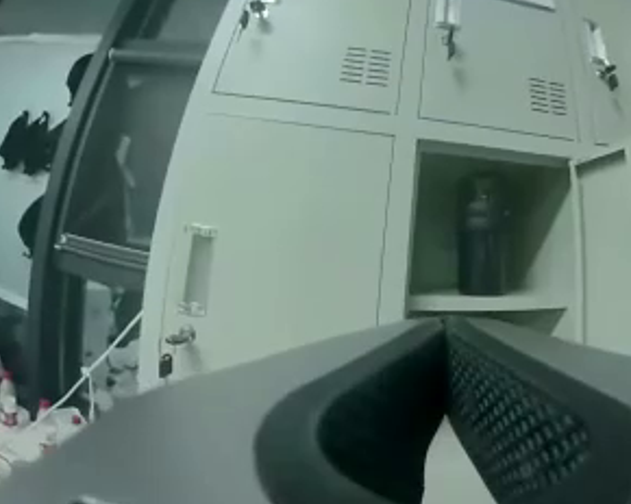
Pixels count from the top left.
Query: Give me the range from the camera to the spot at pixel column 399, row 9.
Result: 42.0 cm.
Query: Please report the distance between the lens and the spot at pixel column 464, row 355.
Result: 9.8 cm.
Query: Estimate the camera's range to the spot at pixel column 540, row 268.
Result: 50.8 cm.
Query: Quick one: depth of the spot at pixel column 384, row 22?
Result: 42.2 cm.
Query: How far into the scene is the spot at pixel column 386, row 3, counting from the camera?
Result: 42.4 cm.
